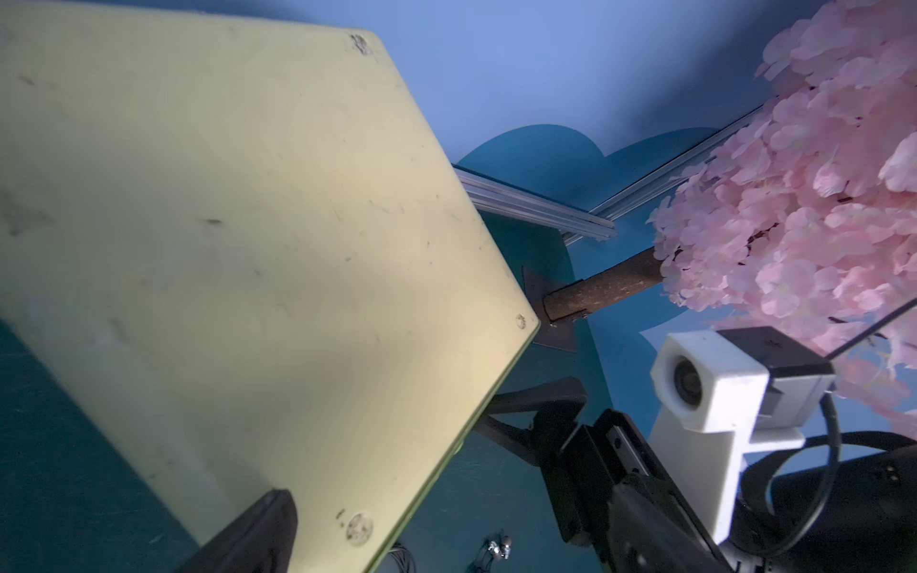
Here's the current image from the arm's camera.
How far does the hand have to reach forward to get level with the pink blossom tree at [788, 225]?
Approx. 253 millimetres.
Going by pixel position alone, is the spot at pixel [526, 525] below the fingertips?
Yes.
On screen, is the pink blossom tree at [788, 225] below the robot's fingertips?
No.
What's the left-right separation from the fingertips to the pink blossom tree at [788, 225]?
Right by 331 millimetres.
